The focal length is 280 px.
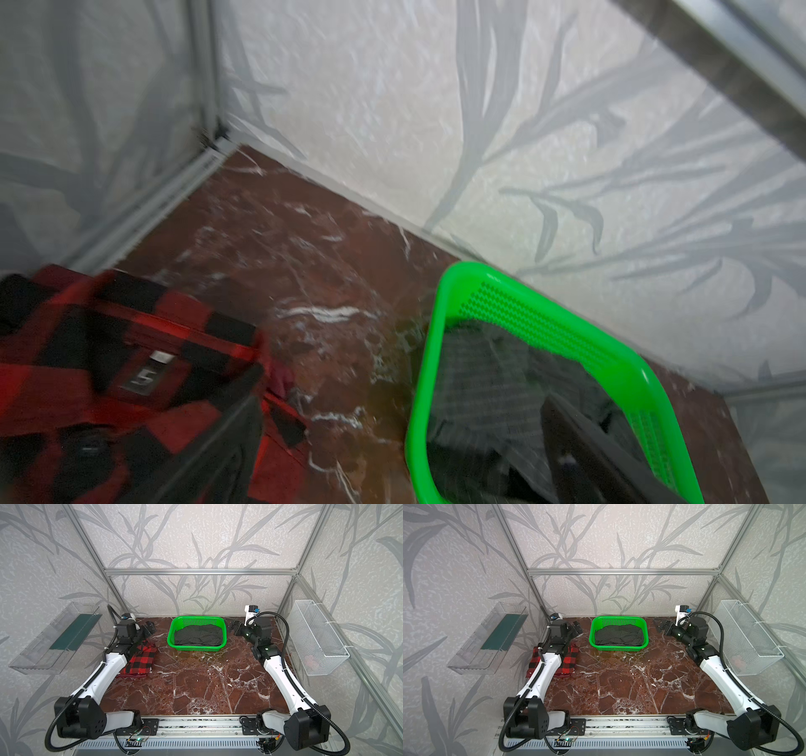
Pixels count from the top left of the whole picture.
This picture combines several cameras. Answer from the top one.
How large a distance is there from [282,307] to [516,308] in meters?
0.318

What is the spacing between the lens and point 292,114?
43.1 centimetres

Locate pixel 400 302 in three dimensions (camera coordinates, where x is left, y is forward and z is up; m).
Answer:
(0.003, 0.415, -0.071)

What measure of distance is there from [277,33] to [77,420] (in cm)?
40.2

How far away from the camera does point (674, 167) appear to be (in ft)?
1.207

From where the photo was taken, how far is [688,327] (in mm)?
568

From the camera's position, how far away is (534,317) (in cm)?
41.4

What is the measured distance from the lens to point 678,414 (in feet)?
1.797

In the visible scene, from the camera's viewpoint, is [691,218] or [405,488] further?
[691,218]

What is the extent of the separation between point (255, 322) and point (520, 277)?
477 mm

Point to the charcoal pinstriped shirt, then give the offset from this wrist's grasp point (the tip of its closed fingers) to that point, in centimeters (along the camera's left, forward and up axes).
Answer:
(479, 383), offset (-9.5, 25.0, -10.0)

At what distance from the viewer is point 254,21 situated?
353mm

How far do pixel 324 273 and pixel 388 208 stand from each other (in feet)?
0.587

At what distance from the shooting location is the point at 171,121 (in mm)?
397

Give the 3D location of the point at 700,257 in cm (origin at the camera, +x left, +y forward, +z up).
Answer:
(-47.9, 45.3, -0.9)

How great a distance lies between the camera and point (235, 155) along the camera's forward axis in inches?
16.71

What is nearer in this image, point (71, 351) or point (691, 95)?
point (71, 351)

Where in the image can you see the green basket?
(429,348)

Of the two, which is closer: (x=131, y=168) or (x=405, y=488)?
(x=405, y=488)
